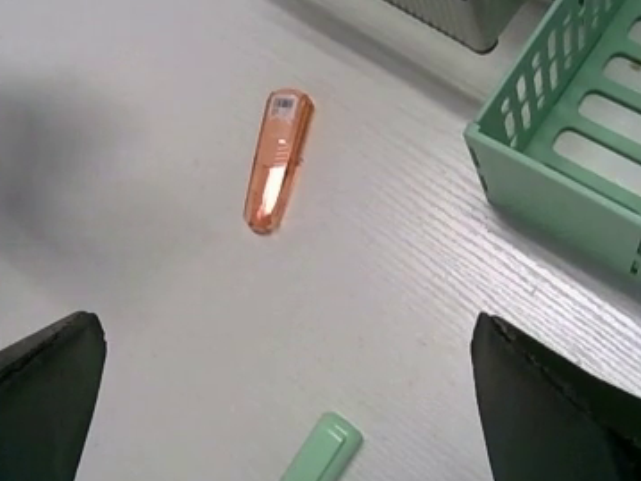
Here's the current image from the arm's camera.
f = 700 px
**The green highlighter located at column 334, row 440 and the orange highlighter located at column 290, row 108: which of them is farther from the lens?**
Looks like the orange highlighter.

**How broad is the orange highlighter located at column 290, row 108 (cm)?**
Approximately 2.6 centimeters.

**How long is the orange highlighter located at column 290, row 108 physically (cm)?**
It measures roughly 8.6 centimeters.

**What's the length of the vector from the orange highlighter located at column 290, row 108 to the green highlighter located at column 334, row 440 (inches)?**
Approximately 7.5 inches.

